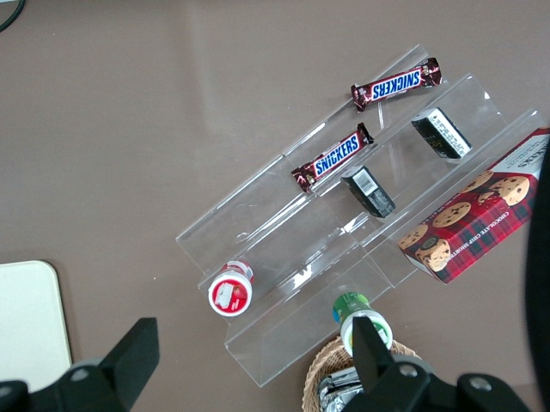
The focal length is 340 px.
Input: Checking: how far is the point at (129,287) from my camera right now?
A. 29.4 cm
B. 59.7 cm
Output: B
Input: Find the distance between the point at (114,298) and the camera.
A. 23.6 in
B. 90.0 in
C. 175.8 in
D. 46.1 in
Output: A
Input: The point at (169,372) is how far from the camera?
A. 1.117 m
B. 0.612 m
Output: B
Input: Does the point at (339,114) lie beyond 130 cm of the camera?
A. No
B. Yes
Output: A
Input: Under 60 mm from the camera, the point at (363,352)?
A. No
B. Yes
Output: A
